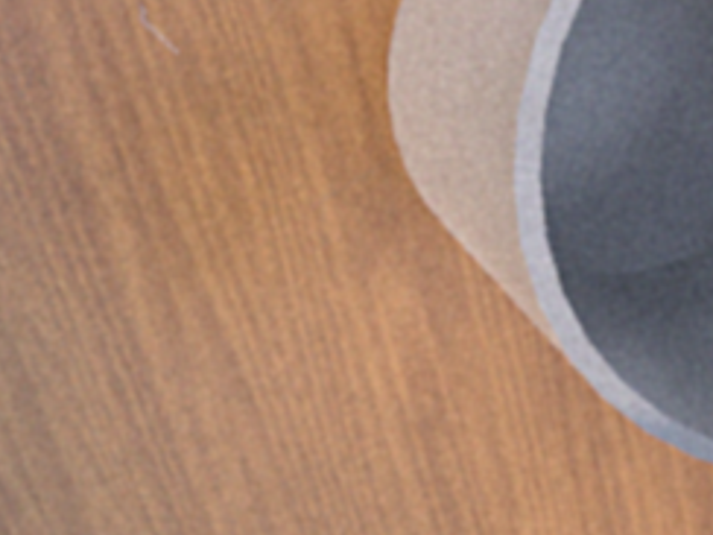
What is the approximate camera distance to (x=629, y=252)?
0.198 metres

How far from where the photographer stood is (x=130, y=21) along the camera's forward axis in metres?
0.171

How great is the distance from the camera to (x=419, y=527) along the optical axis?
0.710 ft

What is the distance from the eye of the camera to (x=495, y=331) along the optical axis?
0.667ft

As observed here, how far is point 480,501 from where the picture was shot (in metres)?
0.217
